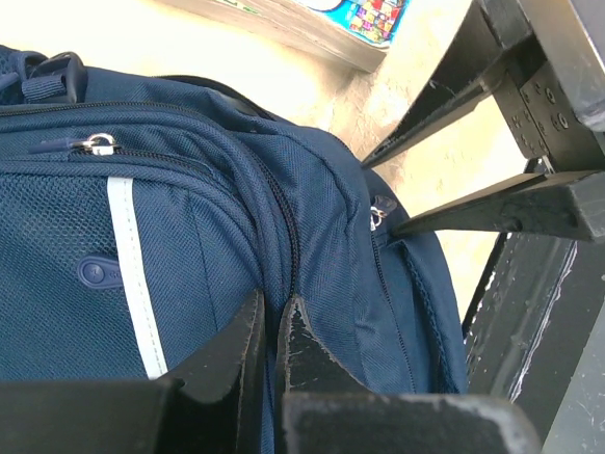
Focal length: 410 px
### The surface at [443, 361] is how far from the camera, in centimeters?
21.7

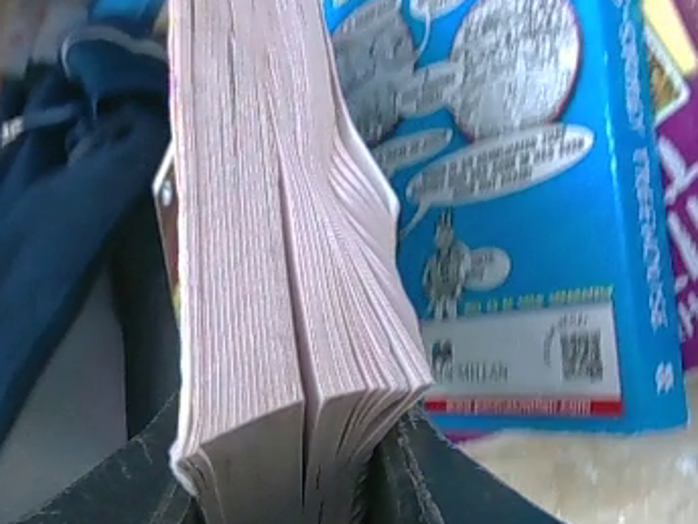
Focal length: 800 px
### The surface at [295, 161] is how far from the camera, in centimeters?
12.2

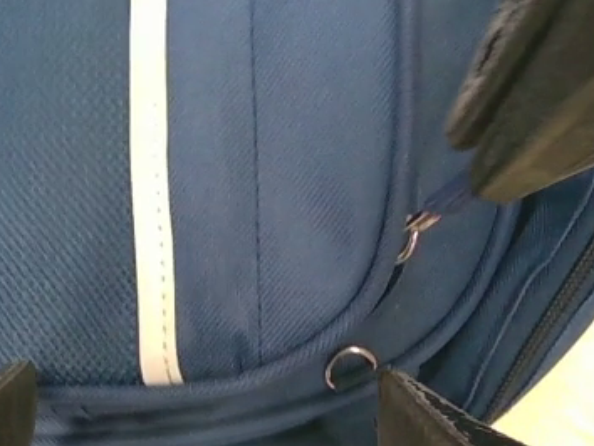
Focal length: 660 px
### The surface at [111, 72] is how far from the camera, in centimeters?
16.7

